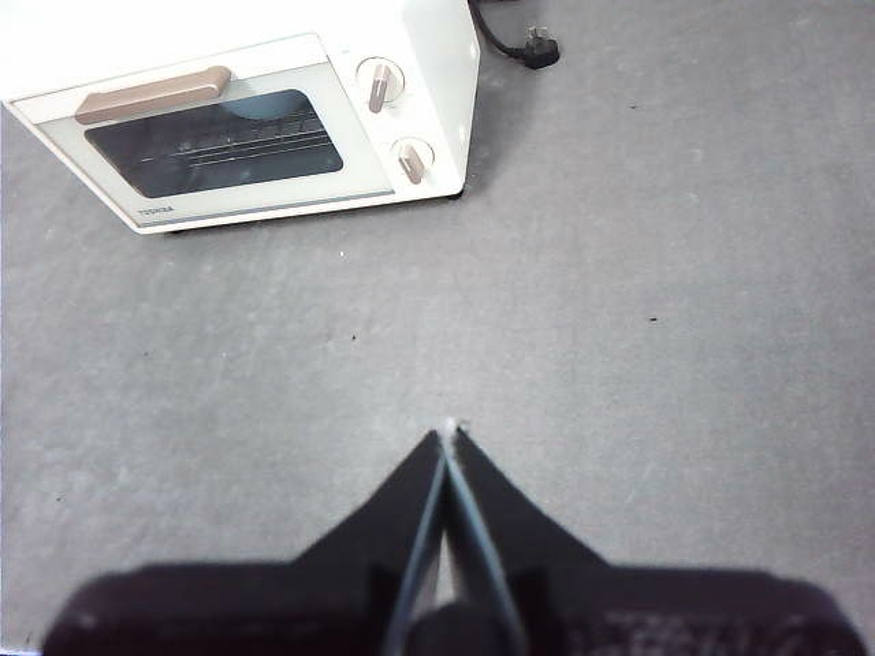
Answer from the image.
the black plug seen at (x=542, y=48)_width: 0.038 m
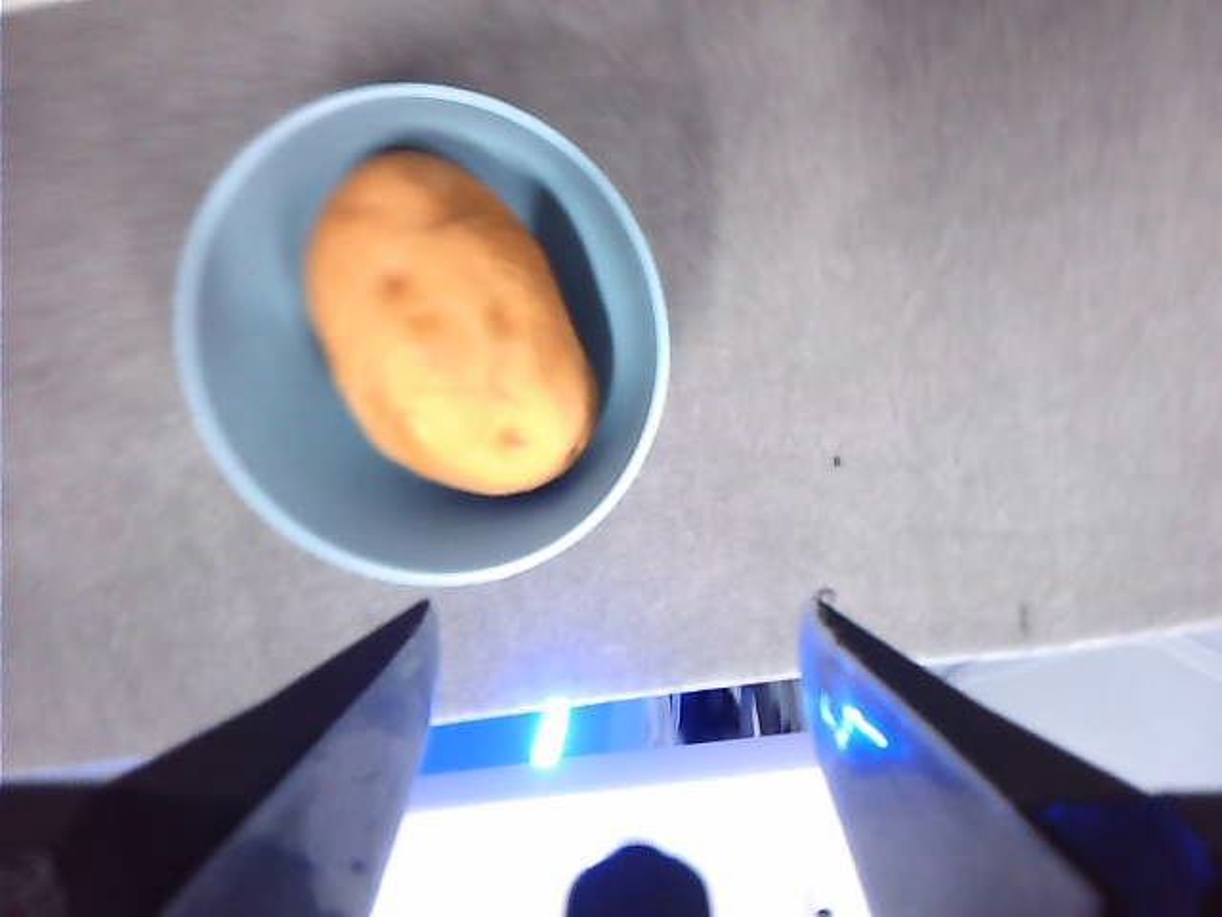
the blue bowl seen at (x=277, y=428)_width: 0.122 m
